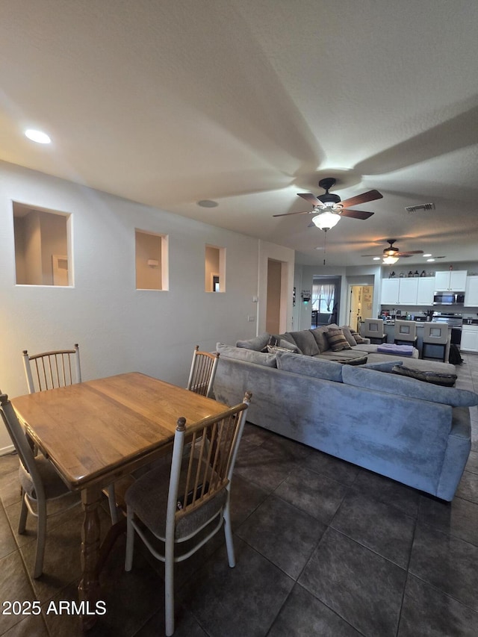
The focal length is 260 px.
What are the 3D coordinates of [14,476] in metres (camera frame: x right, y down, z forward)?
(-1.81, 1.28, 2.06)

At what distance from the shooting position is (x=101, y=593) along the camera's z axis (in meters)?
1.25

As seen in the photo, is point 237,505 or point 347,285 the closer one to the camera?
point 237,505

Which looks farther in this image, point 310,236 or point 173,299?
point 310,236

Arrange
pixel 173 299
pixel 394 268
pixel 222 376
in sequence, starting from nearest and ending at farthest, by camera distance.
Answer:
pixel 222 376 < pixel 173 299 < pixel 394 268

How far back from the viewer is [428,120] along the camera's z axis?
63.7 inches

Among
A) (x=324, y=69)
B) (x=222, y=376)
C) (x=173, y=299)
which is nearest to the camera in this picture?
(x=324, y=69)

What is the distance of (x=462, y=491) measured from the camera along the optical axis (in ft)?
6.57

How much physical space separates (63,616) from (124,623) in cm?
29

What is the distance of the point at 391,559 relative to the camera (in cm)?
144

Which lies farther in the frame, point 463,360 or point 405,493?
point 463,360

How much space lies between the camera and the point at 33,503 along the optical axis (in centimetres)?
142

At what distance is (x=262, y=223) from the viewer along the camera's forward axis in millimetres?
3994

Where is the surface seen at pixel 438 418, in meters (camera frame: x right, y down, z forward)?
(1.39, 0.70, 1.78)

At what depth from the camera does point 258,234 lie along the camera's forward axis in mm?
4684

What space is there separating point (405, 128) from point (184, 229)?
285 centimetres

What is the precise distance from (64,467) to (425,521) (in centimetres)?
219

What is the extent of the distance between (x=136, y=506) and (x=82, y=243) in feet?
8.61

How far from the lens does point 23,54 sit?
1.25 meters

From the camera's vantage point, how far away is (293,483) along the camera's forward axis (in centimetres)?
201

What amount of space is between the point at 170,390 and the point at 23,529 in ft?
3.78

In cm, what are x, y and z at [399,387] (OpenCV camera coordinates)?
(125, 54, 199)

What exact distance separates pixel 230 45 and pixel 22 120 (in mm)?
1510
